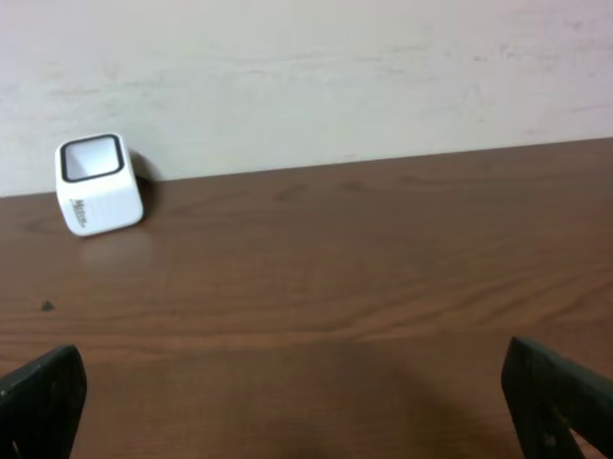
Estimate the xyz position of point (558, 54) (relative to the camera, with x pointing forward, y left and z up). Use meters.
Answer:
(0.547, -0.326, 0.228)

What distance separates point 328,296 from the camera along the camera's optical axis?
1.174 ft

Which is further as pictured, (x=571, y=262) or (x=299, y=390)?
(x=571, y=262)

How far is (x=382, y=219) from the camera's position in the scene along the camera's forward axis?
0.461 meters

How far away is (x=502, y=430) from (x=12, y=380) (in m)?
0.257

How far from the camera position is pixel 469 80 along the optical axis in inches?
21.93

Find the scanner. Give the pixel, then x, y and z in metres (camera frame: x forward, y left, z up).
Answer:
(97,188), at (0.455, 0.236, 0.047)

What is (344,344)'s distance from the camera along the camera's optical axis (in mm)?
310

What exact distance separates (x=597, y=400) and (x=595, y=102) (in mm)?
656

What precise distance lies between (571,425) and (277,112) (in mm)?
531

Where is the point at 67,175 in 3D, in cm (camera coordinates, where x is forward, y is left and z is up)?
(46.9, 28.0, 6.3)

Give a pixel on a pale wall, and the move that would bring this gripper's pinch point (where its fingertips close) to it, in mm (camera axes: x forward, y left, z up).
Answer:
(304,77), offset (445, -2, 234)

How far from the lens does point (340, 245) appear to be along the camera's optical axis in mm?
425

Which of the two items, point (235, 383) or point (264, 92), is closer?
point (235, 383)

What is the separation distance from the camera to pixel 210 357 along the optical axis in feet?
1.013

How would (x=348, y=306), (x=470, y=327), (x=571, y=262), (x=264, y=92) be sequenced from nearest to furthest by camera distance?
1. (x=470, y=327)
2. (x=348, y=306)
3. (x=571, y=262)
4. (x=264, y=92)

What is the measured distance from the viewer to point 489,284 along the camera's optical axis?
14.05 inches

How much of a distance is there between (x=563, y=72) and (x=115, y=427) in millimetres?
646

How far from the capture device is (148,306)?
14.30 inches
